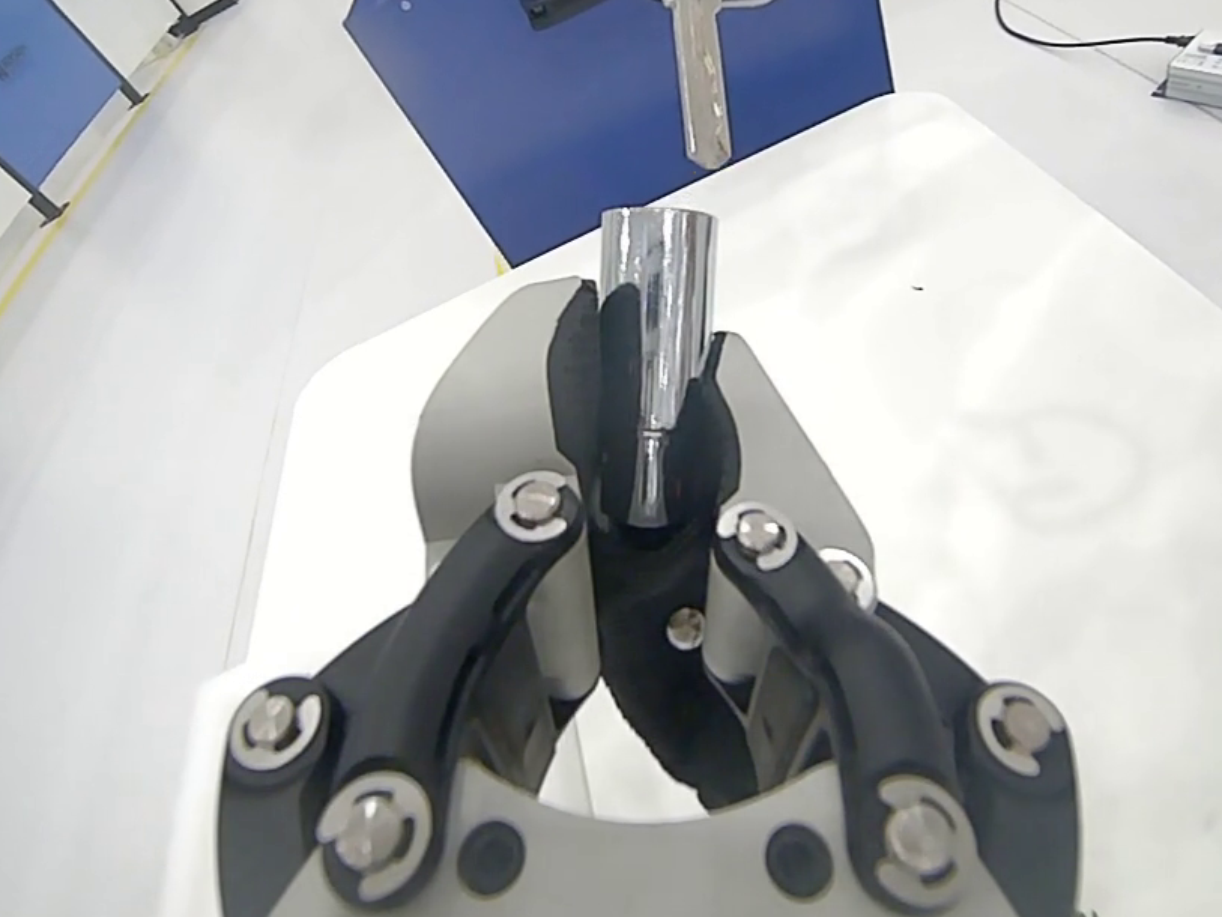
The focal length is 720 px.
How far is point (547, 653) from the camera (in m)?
0.087
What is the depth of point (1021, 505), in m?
0.334
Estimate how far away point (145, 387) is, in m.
2.057
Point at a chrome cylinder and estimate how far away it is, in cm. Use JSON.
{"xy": [653, 248], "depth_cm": 11.9}
